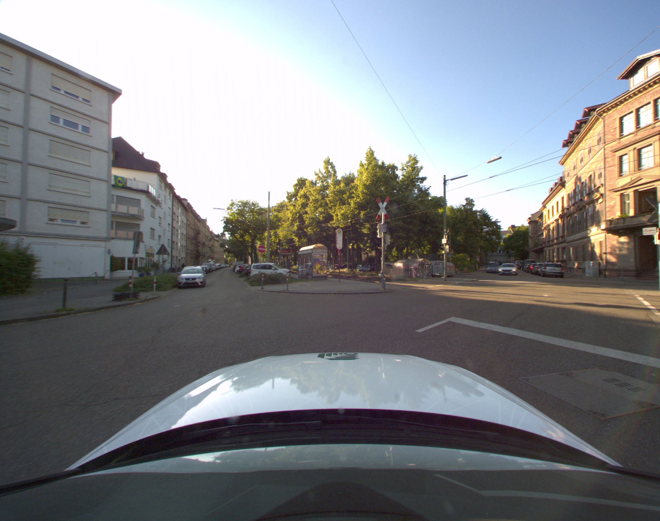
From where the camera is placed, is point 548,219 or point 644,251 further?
point 548,219

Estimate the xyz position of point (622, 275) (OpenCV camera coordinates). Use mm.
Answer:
(26970, 1487, 23157)

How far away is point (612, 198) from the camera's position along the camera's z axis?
2412 cm

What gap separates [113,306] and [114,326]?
4.19 m

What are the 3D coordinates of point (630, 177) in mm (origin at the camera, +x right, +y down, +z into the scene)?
(26942, -7323, 22451)

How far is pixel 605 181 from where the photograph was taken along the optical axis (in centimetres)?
2477

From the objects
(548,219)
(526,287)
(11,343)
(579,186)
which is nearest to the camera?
(11,343)

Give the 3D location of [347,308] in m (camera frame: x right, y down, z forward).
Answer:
(0.41, 1.58, 8.01)

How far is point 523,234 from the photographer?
77.3 m

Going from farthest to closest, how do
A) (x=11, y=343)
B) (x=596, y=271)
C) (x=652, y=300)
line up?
(x=596, y=271) > (x=652, y=300) > (x=11, y=343)

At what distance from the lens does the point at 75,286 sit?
17.7 metres

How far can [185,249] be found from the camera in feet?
200

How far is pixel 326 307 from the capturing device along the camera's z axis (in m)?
8.05

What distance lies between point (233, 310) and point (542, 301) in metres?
10.6

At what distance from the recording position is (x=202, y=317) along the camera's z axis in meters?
6.87

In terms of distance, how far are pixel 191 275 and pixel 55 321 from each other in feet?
36.4

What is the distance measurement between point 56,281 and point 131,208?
10.2 meters

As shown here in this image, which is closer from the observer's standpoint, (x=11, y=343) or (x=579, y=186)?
(x=11, y=343)

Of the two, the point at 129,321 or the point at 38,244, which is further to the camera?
the point at 38,244

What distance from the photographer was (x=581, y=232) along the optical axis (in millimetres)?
31374

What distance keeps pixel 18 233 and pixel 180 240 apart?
3702 centimetres

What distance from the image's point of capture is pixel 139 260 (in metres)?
29.2

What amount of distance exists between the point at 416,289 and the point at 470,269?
31.3 metres
